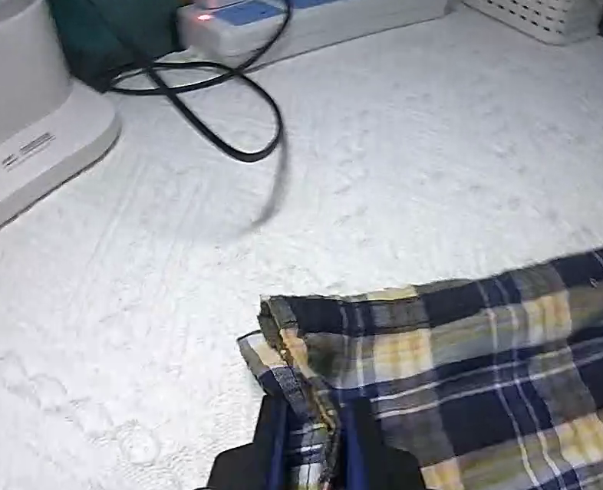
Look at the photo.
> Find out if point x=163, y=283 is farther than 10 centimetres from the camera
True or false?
true
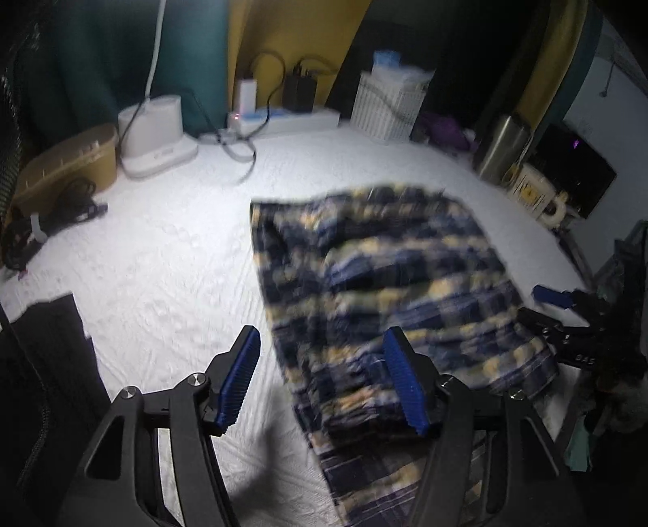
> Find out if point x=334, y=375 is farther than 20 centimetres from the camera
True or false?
false
